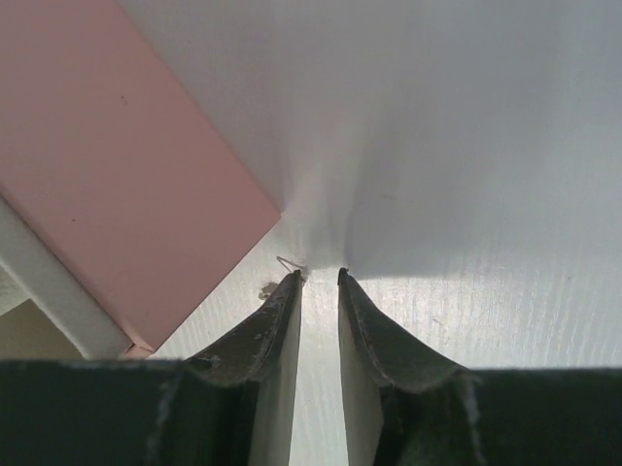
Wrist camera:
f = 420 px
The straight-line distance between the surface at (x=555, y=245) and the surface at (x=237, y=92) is 11.3 cm.
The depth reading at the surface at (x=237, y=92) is 13.8 cm.
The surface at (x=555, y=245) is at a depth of 12.9 cm.
